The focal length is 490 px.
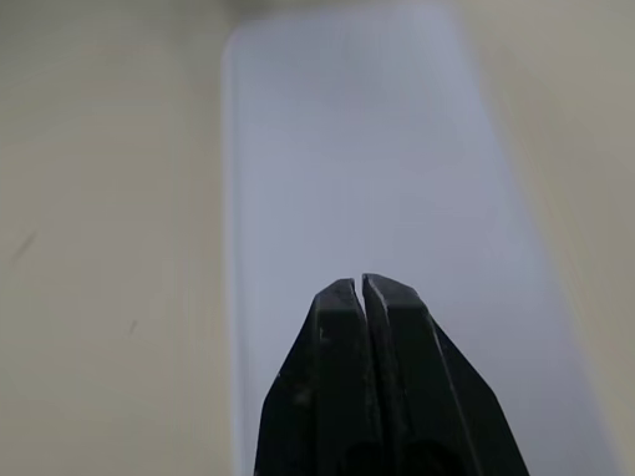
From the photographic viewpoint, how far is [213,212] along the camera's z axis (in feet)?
0.570

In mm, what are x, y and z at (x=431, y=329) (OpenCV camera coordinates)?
(17, 13, 72)

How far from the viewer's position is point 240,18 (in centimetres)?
22.1

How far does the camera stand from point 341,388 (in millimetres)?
64

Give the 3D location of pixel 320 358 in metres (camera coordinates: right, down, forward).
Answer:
(0.000, 0.017, 0.068)

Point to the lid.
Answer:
(384, 152)

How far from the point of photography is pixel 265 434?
61 mm

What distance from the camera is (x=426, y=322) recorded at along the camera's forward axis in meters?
0.073

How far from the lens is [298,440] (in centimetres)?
6.0

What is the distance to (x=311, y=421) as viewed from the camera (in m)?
0.062

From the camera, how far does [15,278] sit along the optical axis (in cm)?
17.0
